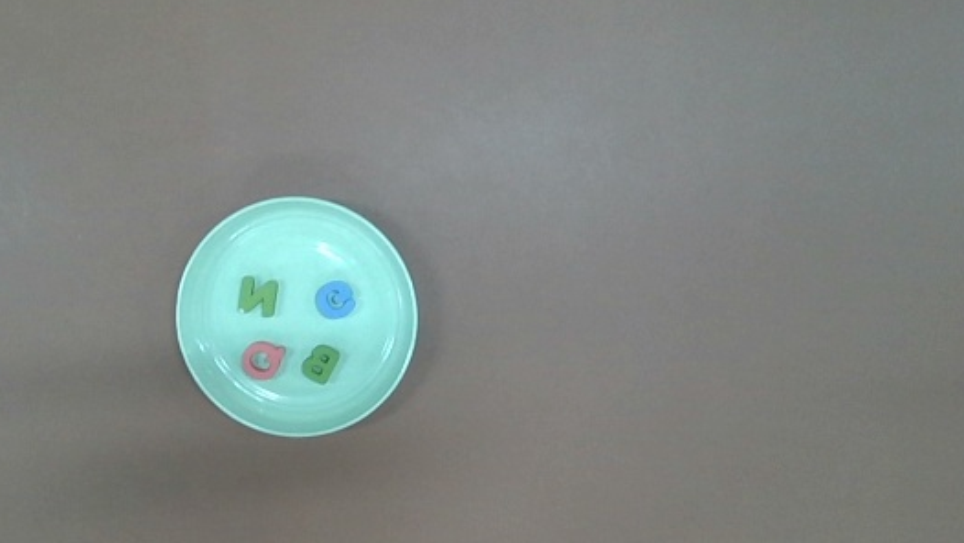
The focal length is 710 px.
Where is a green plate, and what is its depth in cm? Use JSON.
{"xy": [211, 373], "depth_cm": 59.9}
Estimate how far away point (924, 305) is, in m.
0.602
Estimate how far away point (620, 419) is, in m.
0.618
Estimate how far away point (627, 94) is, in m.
0.581
